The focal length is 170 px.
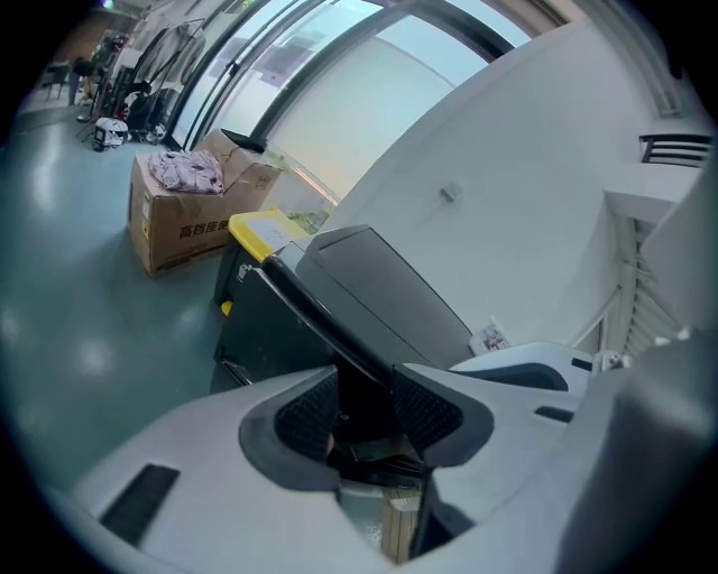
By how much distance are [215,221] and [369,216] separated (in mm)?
853

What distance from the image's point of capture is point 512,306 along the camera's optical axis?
0.92 metres

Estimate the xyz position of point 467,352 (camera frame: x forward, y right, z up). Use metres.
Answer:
(0.315, 0.228, -0.146)

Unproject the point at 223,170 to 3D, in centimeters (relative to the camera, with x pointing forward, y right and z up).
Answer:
(63.8, -71.8, 59.7)

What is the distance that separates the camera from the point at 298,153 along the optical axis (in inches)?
40.41

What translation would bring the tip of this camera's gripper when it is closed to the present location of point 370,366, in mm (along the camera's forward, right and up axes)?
(9, -1, -8)

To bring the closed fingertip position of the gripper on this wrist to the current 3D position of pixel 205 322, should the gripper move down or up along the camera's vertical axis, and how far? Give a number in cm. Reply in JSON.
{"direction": "down", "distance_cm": 13.9}

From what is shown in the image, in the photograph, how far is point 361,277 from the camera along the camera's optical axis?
0.18 meters

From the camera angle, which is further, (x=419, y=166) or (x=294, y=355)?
(x=419, y=166)

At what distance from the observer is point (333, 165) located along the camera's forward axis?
103.6 centimetres

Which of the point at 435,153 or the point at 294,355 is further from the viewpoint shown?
the point at 435,153

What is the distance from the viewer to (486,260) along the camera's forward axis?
839 mm

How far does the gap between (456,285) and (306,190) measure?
1220 millimetres

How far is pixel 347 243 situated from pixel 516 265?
3.708ft

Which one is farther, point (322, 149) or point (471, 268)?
point (322, 149)

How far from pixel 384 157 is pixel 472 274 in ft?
2.61

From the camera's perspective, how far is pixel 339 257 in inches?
6.87

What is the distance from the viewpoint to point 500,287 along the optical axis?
885 millimetres

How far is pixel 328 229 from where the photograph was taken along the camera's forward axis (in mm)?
868

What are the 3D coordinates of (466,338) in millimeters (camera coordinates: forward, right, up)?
(394, 276, -141)

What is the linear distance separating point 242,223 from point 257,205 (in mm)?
549

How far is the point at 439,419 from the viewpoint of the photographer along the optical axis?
7.0 centimetres

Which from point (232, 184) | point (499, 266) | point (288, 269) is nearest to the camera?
point (288, 269)

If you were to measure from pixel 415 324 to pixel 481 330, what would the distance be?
0.30m

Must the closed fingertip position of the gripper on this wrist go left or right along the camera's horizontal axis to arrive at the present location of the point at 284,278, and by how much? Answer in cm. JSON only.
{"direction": "left", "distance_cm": 6.4}

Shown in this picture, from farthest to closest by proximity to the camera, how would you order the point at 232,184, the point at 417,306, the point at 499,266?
1. the point at 499,266
2. the point at 232,184
3. the point at 417,306

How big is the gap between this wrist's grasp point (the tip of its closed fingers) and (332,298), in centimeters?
5.5
